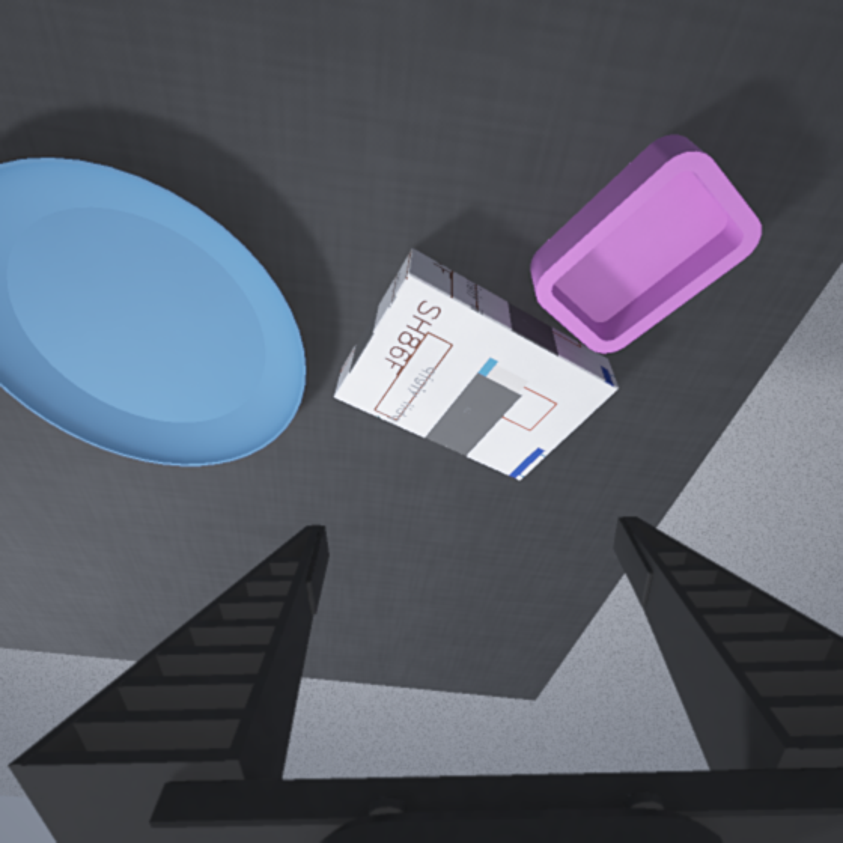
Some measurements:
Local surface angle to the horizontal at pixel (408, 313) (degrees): 0°
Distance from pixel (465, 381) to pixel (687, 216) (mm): 124mm
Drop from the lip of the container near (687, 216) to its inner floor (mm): 18mm
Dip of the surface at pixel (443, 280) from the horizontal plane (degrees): 90°
